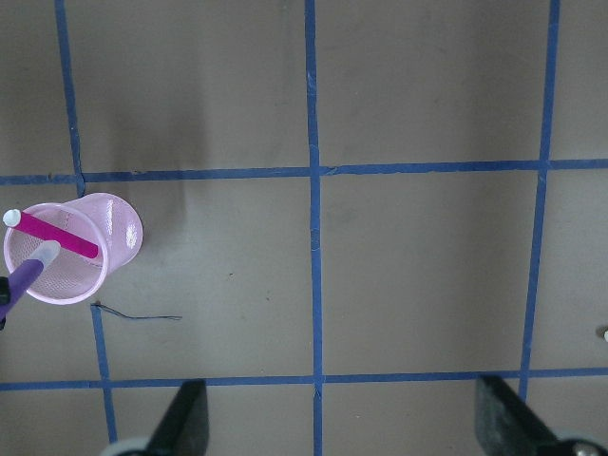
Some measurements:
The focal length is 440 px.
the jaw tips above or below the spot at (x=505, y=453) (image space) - Above
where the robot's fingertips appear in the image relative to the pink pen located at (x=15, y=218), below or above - Below
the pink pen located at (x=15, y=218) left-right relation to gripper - Left
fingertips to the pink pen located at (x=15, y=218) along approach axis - 199 mm
